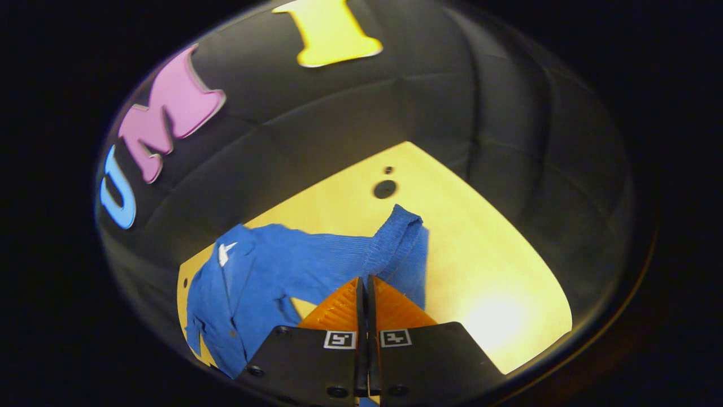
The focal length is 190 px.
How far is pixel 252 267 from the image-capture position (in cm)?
32.7

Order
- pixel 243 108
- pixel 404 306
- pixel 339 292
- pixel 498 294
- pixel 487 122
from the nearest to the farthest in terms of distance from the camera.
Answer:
1. pixel 404 306
2. pixel 339 292
3. pixel 498 294
4. pixel 243 108
5. pixel 487 122

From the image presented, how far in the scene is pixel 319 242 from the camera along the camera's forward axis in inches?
12.75

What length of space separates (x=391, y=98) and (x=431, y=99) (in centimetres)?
12.0

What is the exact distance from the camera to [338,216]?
360 mm

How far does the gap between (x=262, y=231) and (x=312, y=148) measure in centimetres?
25.7

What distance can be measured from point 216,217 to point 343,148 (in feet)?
1.455

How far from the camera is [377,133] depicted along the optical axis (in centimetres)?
42.2

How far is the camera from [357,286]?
124 mm

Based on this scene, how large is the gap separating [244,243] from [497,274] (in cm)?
53.2

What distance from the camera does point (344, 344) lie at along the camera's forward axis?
2.17 inches

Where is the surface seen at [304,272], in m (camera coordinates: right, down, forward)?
(-0.101, 0.128, 0.288)

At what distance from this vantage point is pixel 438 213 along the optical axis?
0.923 ft

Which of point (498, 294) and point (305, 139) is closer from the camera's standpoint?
point (498, 294)

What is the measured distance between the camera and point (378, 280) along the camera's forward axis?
13.5 centimetres

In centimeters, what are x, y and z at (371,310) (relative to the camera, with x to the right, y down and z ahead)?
(0.6, 6.8, 9.1)

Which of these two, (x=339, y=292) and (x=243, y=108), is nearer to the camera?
(x=339, y=292)

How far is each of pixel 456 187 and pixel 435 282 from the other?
19.9 cm

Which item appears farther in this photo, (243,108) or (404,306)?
(243,108)

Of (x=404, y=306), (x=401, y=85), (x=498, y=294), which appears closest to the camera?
(x=404, y=306)

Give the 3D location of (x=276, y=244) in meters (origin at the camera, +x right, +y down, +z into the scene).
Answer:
(-0.186, 0.090, 0.355)

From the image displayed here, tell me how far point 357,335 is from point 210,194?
50.9 centimetres

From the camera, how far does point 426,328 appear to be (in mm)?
63
